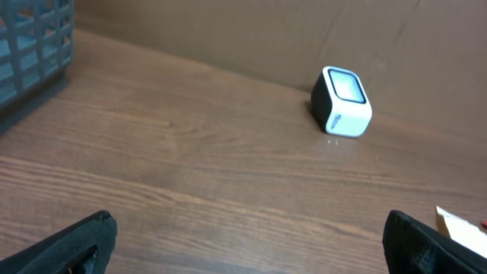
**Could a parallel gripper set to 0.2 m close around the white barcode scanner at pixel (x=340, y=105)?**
Yes

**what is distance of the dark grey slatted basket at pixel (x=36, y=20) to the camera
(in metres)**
Approx. 0.257 m

